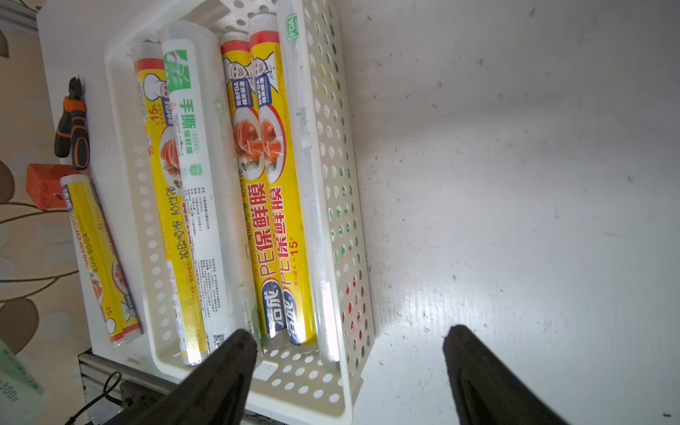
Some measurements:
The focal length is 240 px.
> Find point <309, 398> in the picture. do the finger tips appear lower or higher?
higher
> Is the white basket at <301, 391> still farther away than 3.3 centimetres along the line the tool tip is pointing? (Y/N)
Y
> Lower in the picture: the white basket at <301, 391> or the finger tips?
the white basket at <301, 391>
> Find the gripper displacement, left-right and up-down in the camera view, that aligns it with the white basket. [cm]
left by 4 centimetres, then down by 13 centimetres
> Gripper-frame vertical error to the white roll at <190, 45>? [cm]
up by 12 centimetres
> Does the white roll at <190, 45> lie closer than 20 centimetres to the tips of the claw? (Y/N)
N
